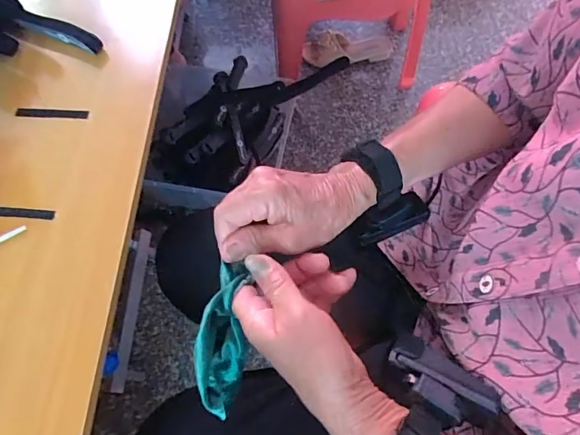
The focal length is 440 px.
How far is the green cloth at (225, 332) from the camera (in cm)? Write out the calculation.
Edge pixels: (240, 262), (210, 414)
Actual size: about 12.2 cm
Apparent size = sqrt((240 - 210)^2 + (414 - 262)^2) = 155 px
Distance from the camera = focal length * actual size / apparent size = 440 * 12.2 / 155 = 34.6 cm
